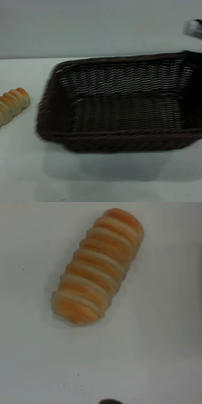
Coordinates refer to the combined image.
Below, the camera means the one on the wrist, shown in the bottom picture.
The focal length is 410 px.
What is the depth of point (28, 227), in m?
0.512
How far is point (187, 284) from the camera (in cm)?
49.1
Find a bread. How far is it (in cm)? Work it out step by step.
Position in the image: (99, 267)
Opposite edges: (69, 321), (128, 212)
Size in the image = sqrt((128 - 69)^2 + (321 - 212)^2) = 124 px
Actual size: about 14.5 cm
Depth = focal length * actual size / size in the image = 410 * 14.5 / 124 = 47.9 cm
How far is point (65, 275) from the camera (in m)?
0.461
